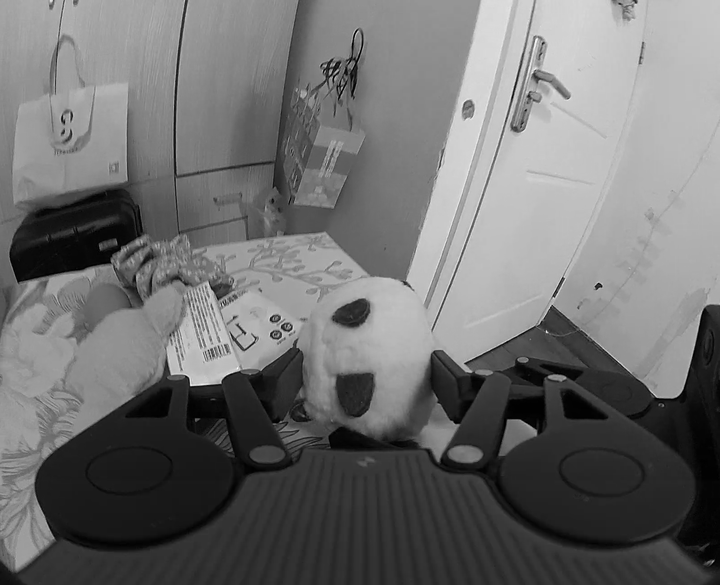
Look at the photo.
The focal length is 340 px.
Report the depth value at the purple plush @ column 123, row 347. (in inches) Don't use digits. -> Six inches
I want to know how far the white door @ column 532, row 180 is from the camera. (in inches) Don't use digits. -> Twenty-eight inches
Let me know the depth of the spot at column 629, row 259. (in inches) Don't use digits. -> Forty inches
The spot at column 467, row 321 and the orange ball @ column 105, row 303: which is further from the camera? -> The spot at column 467, row 321
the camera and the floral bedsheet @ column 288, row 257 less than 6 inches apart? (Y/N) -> N
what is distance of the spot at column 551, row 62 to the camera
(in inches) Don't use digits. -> Twenty inches
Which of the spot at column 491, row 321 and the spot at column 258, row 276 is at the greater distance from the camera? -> The spot at column 491, row 321
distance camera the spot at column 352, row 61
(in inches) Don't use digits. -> Twenty-five inches
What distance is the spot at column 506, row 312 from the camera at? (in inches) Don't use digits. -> Forty-three inches
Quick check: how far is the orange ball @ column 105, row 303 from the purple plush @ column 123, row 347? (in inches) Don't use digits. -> Three inches
